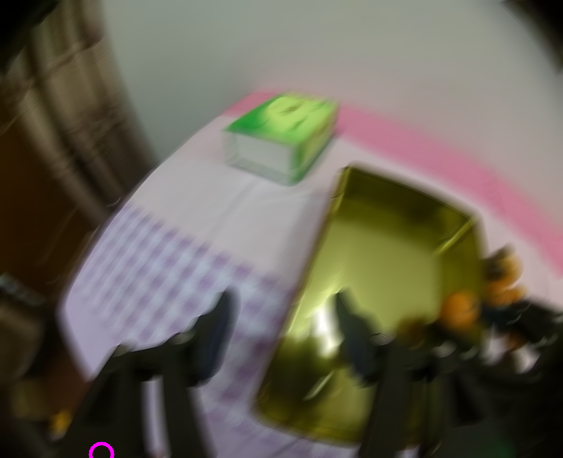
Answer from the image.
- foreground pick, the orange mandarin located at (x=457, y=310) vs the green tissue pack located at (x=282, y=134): The orange mandarin.
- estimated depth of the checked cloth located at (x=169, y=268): 20cm.
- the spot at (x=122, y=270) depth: 20cm.
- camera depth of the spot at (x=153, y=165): 93cm.
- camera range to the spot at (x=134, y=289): 19cm.
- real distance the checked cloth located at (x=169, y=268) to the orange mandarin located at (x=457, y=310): 27cm.
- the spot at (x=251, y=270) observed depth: 20cm.
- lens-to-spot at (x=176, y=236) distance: 22cm.
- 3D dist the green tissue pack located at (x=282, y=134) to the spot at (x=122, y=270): 24cm.
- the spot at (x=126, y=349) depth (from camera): 6cm.
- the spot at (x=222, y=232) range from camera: 22cm.
